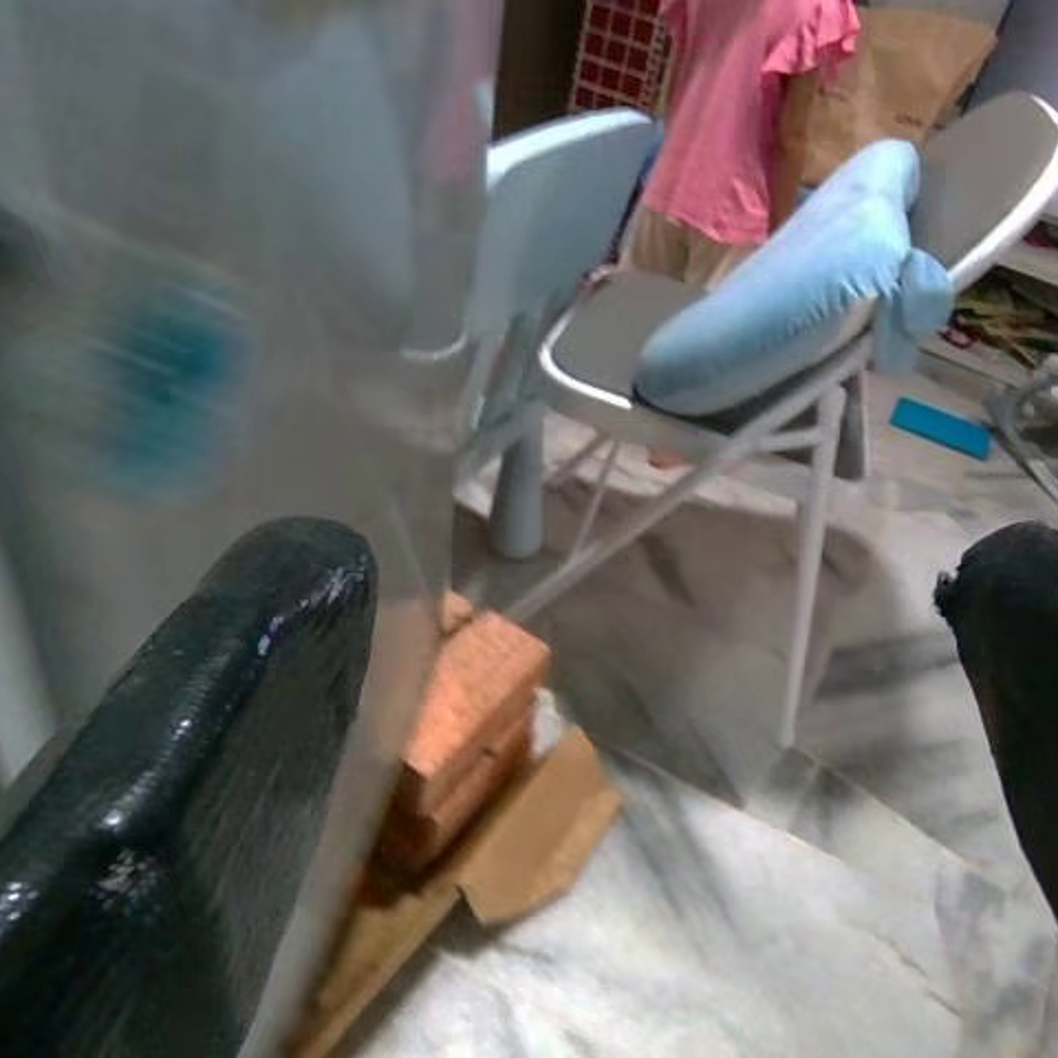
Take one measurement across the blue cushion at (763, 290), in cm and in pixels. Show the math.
True span ≈ 25.9 cm
Edges: (652, 333), (909, 234)
Span in pixels = √((909 - 652)² + (333 - 234)²) = 275 px
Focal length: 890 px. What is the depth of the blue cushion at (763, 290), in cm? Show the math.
Depth = focal length × true span / span in pixels = 890 × 25.9 / 275 = 83.8 cm
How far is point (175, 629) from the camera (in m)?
0.07
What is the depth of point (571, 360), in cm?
94.5
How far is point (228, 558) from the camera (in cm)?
8.7
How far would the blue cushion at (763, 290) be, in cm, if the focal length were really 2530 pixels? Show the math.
Depth = focal length × true span / span in pixels = 2530 × 25.9 / 275 = 238.3 cm
